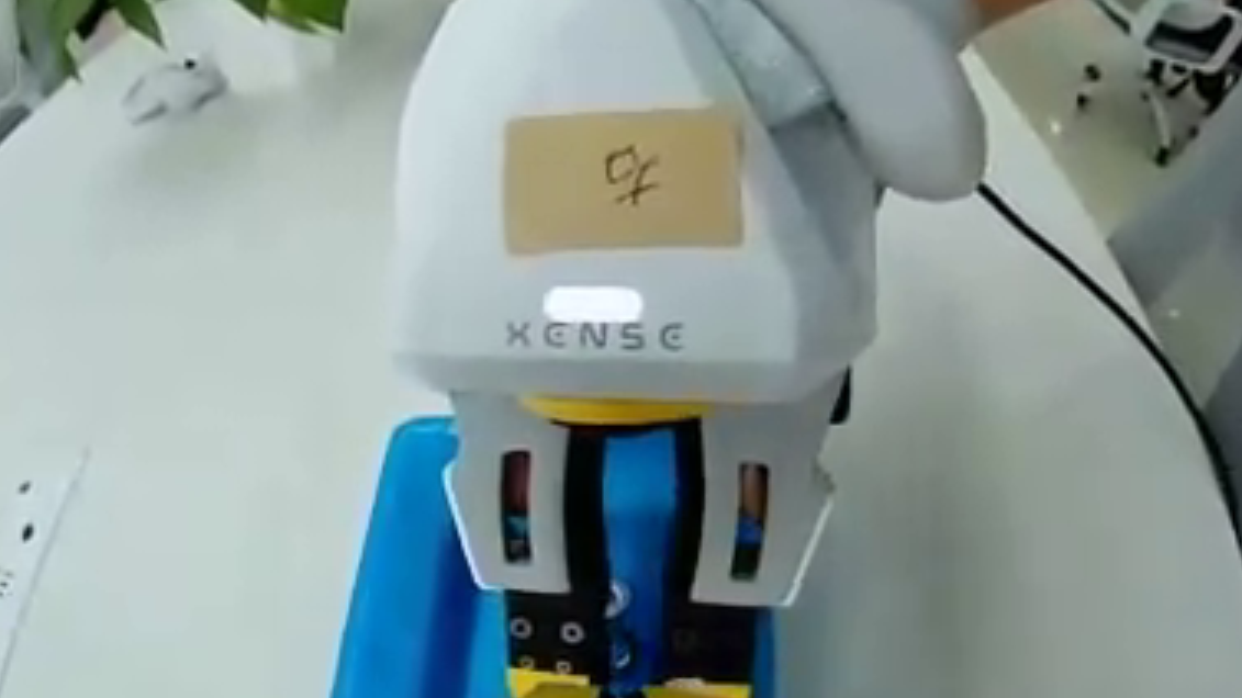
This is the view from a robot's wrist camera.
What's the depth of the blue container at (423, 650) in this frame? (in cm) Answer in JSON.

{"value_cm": 21.6}

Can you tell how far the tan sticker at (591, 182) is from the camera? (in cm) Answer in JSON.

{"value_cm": 7.2}

